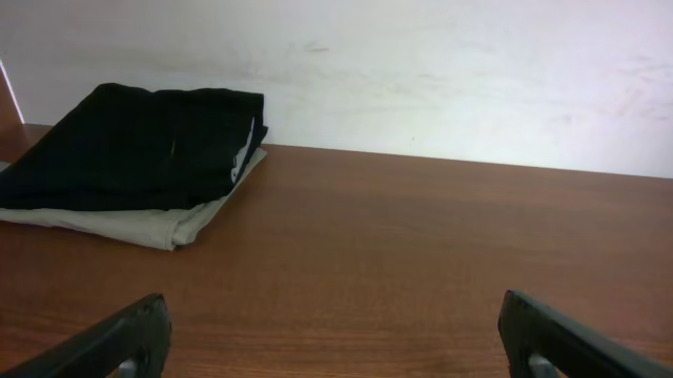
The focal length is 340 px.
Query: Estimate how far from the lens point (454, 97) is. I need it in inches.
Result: 23 in
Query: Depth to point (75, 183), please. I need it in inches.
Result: 15 in
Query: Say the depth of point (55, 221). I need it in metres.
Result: 0.36 m
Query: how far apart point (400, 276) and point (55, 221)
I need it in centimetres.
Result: 37 cm
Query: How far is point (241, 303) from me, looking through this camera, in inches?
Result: 12 in
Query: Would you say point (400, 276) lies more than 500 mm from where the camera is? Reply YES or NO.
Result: NO
